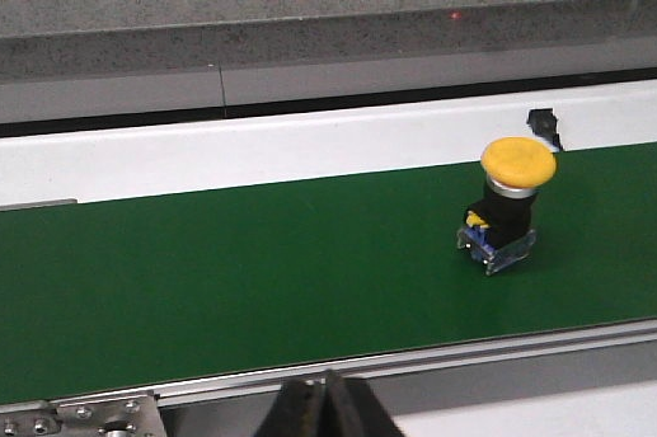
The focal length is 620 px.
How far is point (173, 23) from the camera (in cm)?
51.6
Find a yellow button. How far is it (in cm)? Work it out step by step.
Position in the image: (517, 161)
Edge pixels: (482, 162), (555, 162)
Size in pixels = 555 − 482 = 73 px
True size ≈ 3.7 cm
Depth = focal length × true size / size in pixels = 620 × 3.7 / 73 = 31.4 cm
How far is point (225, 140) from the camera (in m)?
0.574
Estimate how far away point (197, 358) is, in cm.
33.7
